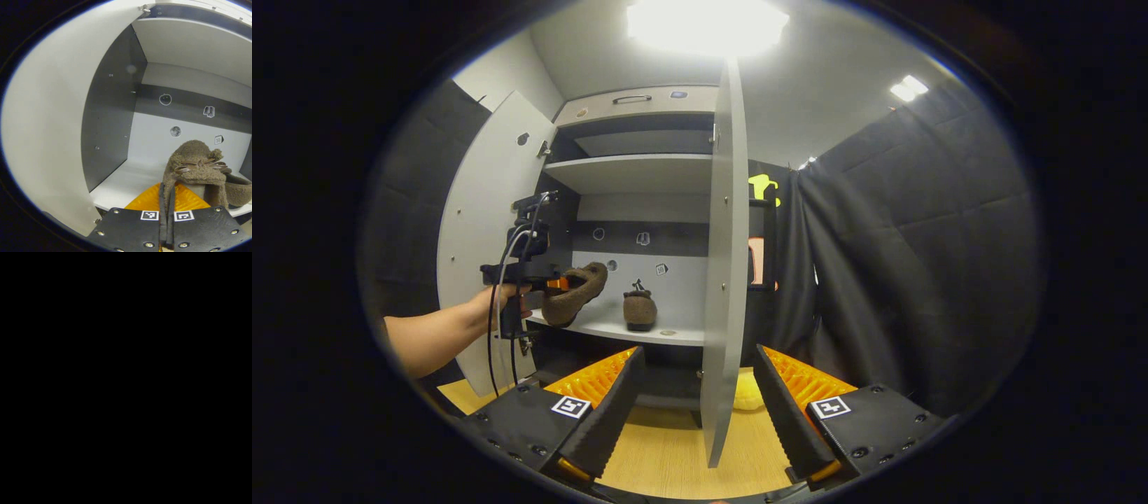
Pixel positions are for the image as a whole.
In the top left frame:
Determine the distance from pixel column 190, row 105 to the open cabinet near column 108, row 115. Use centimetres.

approx 29.4 centimetres

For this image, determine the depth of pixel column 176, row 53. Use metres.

Estimated at 0.281 metres.

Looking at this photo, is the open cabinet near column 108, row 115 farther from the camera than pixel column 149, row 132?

nope

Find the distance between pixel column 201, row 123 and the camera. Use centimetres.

Around 34.2 centimetres.

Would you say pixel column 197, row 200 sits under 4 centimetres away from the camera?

nope

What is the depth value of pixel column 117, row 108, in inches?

11.8 inches or so.

